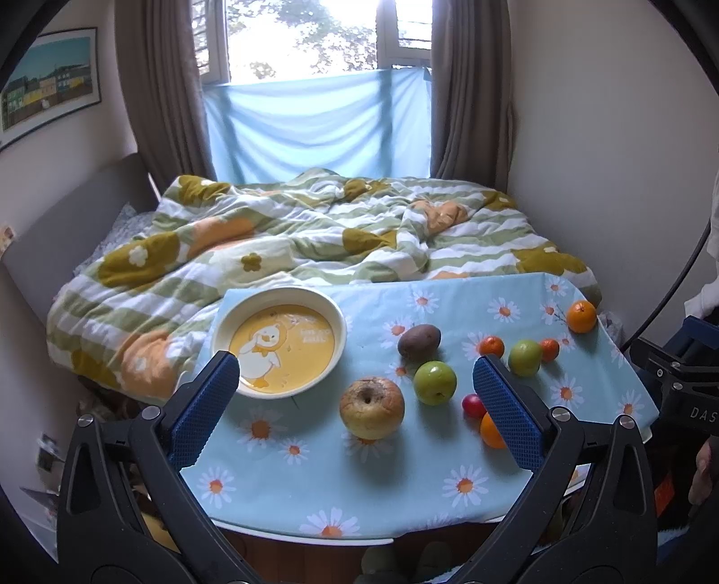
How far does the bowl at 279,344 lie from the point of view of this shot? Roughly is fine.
39 cm
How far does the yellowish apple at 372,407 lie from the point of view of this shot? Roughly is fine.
26 cm
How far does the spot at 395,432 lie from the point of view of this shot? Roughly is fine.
29 cm
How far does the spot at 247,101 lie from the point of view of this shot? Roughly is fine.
126 cm
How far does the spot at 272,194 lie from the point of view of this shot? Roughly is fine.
103 cm
